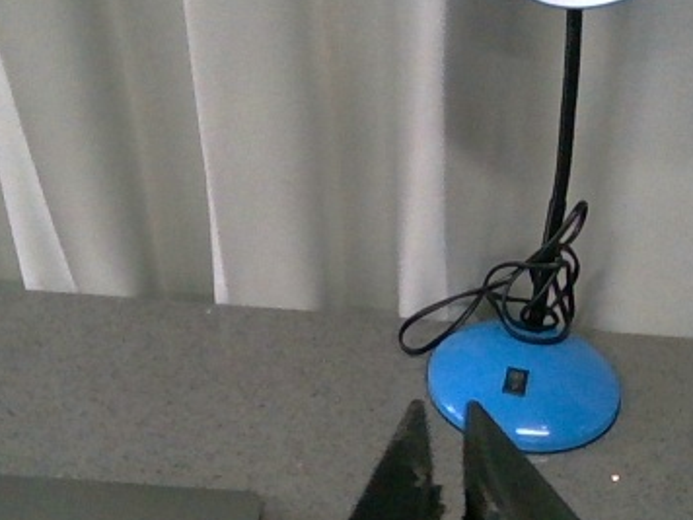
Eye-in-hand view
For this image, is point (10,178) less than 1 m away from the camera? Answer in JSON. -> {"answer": true}
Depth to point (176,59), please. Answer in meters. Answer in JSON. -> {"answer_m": 0.599}
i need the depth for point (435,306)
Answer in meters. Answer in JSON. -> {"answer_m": 0.634}
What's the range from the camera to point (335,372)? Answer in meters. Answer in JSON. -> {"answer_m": 0.596}
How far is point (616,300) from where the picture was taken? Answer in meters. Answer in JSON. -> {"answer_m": 0.626}
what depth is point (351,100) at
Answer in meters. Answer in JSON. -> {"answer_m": 0.605}
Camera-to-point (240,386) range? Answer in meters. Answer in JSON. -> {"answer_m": 0.582}
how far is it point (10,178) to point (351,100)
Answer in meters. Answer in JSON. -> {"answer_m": 0.286}
